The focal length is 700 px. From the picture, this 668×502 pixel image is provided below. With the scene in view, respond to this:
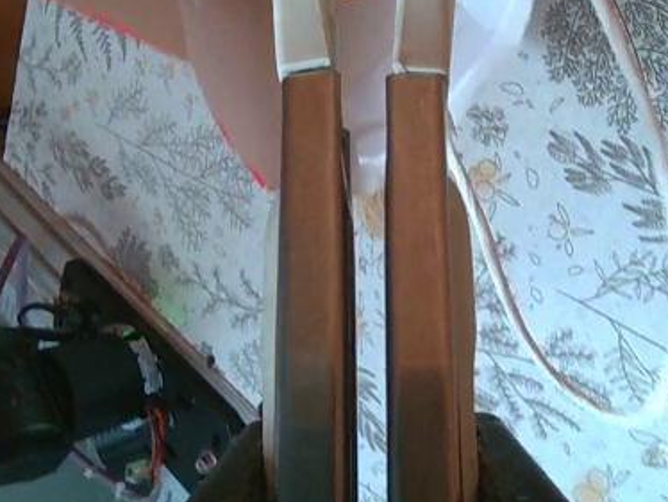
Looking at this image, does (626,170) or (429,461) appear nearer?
(429,461)

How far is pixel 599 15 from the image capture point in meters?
0.260

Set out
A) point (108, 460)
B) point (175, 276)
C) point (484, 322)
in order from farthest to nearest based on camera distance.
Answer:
point (108, 460) > point (175, 276) > point (484, 322)

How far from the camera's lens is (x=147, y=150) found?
0.462 metres

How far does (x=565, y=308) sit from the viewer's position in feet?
0.939

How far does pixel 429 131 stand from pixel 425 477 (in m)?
0.039

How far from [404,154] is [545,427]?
0.248 m

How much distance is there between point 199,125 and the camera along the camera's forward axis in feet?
1.387

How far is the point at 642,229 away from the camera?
0.856 ft

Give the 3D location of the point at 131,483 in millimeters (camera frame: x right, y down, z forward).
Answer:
(-146, 167, 513)

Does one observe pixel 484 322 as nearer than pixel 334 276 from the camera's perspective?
No

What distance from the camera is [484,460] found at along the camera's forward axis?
78 mm

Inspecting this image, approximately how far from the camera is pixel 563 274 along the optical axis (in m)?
0.285

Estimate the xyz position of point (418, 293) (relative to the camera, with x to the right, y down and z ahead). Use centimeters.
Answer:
(1.0, 0.5, 7.9)

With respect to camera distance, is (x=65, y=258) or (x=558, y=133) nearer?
(x=558, y=133)

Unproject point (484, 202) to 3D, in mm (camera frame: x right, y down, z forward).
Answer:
(66, -21, 304)

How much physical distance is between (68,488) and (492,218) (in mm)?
449

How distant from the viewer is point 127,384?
44.7 cm

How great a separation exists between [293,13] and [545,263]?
0.224 m

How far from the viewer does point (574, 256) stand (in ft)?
0.919

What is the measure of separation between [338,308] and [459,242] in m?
0.016

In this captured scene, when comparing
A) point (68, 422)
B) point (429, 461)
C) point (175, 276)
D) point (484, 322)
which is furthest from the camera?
point (175, 276)

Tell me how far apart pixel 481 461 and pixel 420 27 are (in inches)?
2.07
